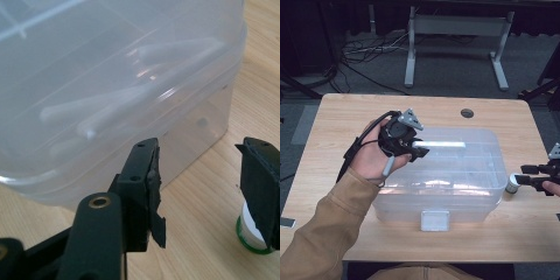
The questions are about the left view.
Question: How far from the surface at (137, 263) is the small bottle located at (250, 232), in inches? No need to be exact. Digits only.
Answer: 4

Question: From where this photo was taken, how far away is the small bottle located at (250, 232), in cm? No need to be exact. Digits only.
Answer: 16

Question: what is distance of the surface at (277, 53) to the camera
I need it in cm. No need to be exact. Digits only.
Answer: 30

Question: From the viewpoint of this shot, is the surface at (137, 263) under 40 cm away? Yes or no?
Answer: Yes.

